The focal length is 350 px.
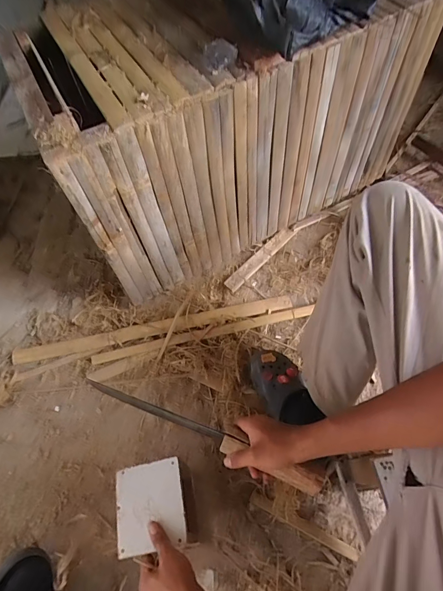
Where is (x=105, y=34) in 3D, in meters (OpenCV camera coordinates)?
(-0.215, -0.478, 0.664)

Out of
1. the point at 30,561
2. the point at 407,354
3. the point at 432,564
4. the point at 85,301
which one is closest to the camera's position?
the point at 432,564

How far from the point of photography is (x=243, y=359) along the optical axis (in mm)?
767

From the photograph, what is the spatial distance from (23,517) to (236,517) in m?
0.410

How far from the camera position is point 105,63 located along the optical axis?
609 millimetres

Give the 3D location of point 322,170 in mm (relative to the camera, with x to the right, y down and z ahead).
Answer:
(244, -297, 857)

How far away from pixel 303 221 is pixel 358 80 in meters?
0.331

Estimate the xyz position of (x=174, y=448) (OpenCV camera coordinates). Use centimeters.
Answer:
(-9.7, 31.8, 69.4)

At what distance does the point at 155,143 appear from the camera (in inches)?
22.14

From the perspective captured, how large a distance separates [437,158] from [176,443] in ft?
3.542

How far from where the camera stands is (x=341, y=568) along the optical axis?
58.1 cm

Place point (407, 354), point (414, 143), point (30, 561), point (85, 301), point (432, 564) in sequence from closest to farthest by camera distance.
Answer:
point (432, 564) < point (407, 354) < point (30, 561) < point (85, 301) < point (414, 143)

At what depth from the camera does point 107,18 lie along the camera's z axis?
0.690 m

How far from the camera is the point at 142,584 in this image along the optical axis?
43.3 cm

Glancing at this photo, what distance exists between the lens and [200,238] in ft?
2.579

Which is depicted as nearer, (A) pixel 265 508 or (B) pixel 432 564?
(B) pixel 432 564

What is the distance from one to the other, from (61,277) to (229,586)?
779mm

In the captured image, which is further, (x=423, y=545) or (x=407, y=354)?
(x=407, y=354)

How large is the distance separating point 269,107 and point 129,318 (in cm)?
53.6

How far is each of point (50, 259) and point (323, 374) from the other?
0.742 meters

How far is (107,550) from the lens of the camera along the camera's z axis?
1.934 ft

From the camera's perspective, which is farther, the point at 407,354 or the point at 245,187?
the point at 245,187

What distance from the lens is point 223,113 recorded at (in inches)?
22.89
